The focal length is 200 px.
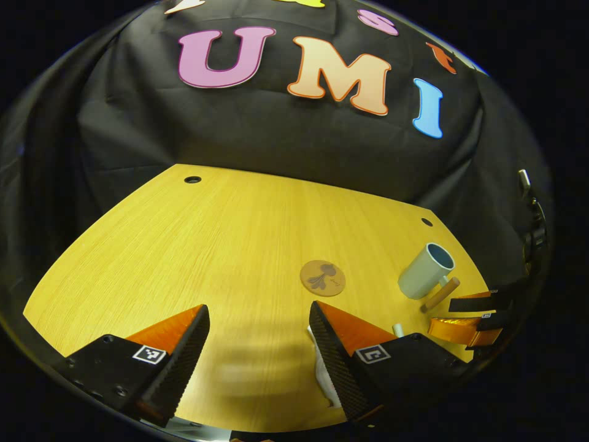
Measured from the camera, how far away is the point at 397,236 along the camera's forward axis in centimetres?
50.7

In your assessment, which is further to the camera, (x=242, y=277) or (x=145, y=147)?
(x=145, y=147)

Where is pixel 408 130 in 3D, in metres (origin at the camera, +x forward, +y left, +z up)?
(0.562, -0.436, 0.370)

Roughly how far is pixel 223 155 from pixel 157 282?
52.0cm

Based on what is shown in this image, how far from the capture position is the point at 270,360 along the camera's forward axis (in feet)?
0.615

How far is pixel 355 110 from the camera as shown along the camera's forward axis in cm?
52.6

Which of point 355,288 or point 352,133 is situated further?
point 352,133

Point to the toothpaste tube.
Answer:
(321,368)

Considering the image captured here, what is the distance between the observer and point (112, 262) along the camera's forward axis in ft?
0.758

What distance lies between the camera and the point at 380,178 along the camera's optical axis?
0.681m

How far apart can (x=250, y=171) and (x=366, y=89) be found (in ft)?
1.741

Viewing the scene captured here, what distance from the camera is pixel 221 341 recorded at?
0.193 metres

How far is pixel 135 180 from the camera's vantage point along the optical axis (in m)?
0.540

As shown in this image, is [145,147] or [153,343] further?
[145,147]

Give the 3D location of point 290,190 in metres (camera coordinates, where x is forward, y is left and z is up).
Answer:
(0.600, 0.011, 0.106)

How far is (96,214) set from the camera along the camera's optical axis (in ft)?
1.639

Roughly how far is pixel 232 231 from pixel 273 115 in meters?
0.432

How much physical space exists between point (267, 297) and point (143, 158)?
677 millimetres
